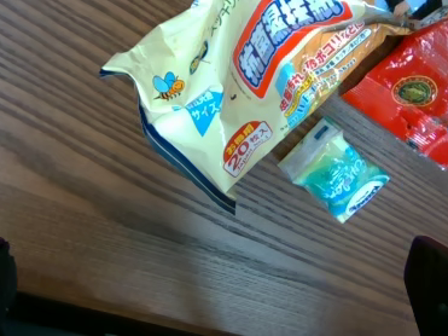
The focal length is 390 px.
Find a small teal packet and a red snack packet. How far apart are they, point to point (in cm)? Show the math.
Small teal packet: at (324, 166), depth ≈ 27.1 cm
Red snack packet: at (423, 92), depth ≈ 27.0 cm
Offset in the image plane ≈ 8.6 cm
Depth offset = 27.1 - 27.0 = 0.1 cm
Straight-line distance = √(offset in the image plane² + depth offset²) = √(8.6² + 0.1²) = 8.6 cm
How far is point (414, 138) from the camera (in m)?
0.29
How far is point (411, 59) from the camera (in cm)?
26.1
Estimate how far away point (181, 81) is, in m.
0.21
